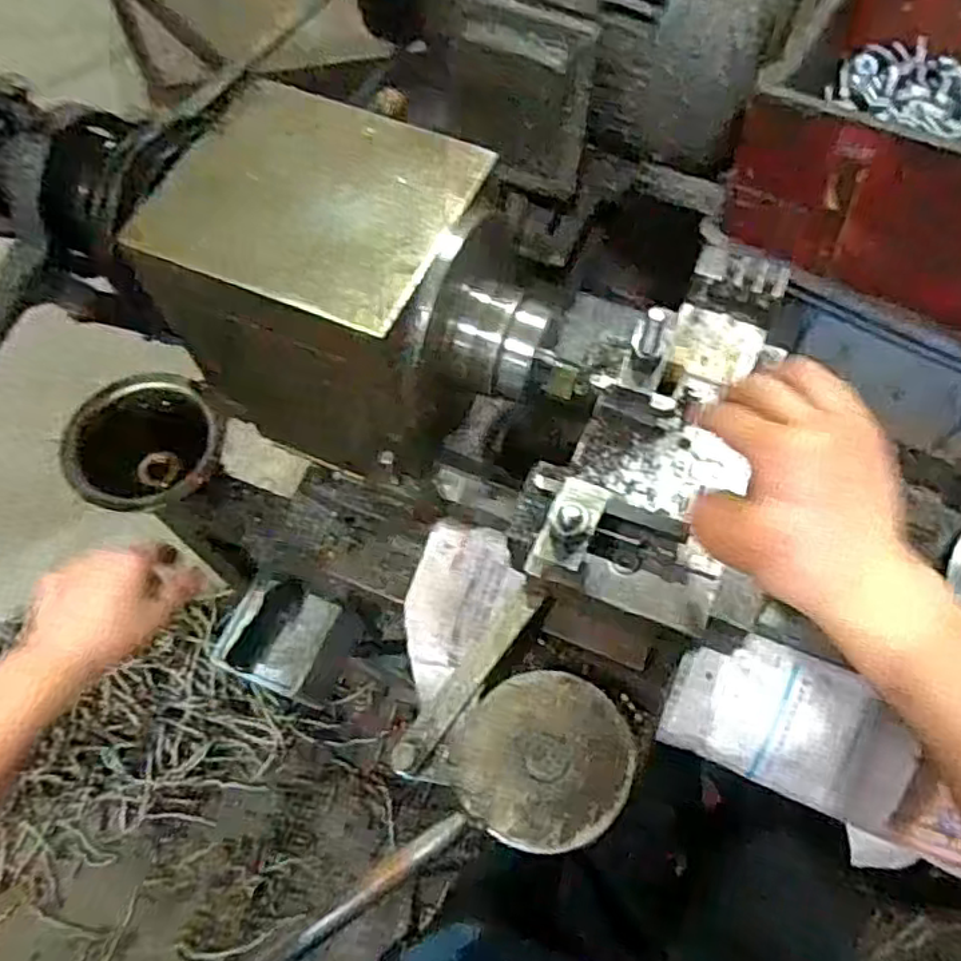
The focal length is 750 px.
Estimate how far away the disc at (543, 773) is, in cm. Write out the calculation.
Edge pixels: (447, 762), (639, 762)
Actual span ≈ 11.1 cm
Span in pixels = 639 - 447 = 192 px
Depth = focal length × actual span / span in pixels = 750 × 11.1 / 192 = 43.4 cm
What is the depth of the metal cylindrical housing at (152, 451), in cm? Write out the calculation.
Edge pixels: (59, 444), (223, 444)
Actual span ≈ 14.5 cm
Span in pixels = 223 - 59 = 164 px
Depth = focal length × actual span / span in pixels = 750 × 14.5 / 164 = 66.3 cm
